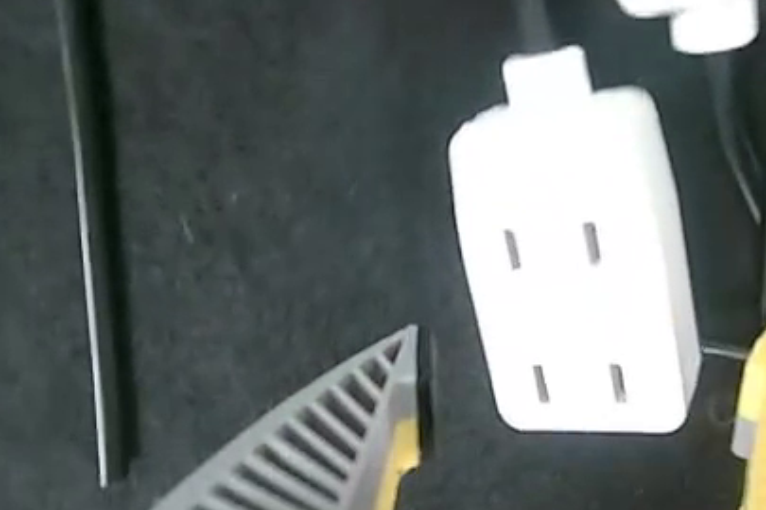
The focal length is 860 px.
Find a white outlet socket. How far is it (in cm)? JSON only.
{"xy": [572, 233], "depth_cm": 12.1}
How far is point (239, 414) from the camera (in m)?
0.16
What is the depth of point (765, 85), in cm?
13.4
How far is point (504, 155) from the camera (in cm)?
12.0
